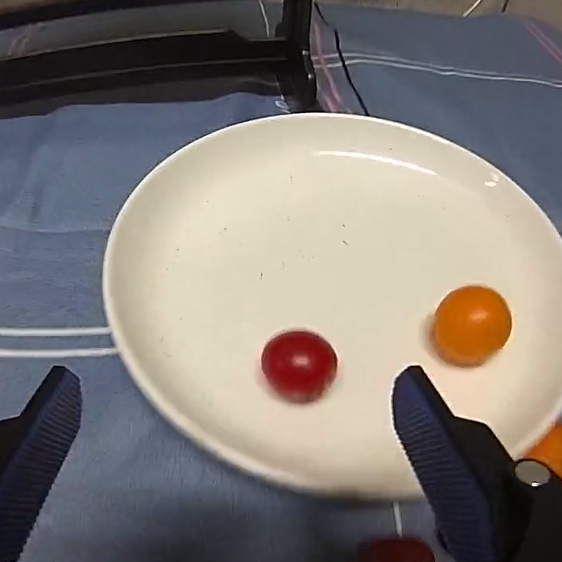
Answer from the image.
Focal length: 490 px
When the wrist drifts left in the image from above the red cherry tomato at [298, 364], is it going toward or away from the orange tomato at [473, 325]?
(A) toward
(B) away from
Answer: (B) away from
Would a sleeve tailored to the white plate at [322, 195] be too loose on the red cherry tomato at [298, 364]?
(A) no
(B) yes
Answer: (B) yes
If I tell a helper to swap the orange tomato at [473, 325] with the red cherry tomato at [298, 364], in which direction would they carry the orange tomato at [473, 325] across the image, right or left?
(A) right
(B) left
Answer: (B) left
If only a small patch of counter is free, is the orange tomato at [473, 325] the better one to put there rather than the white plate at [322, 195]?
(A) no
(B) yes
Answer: (B) yes
